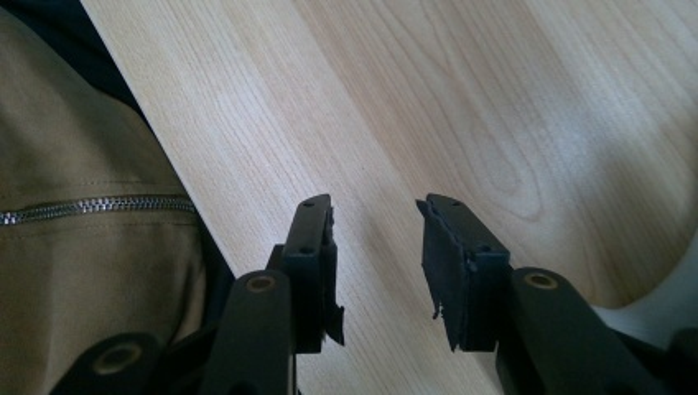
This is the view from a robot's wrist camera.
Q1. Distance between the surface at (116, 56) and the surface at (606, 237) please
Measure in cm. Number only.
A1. 21.9

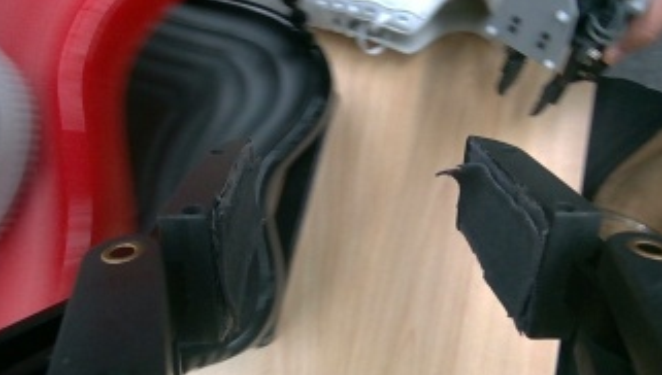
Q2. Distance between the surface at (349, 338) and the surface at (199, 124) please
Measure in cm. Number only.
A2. 23.1

